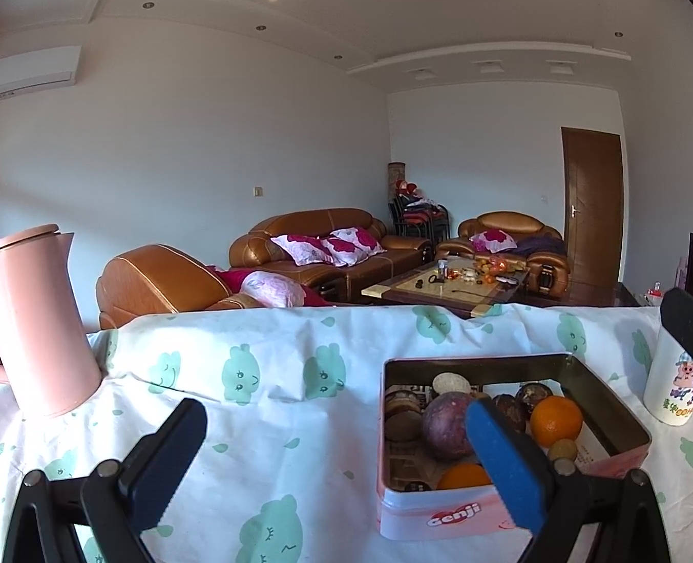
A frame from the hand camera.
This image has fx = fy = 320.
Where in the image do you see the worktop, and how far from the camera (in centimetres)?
[293, 453], 20.7 cm
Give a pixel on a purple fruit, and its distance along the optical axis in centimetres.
[447, 425], 18.9 cm
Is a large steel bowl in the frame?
no
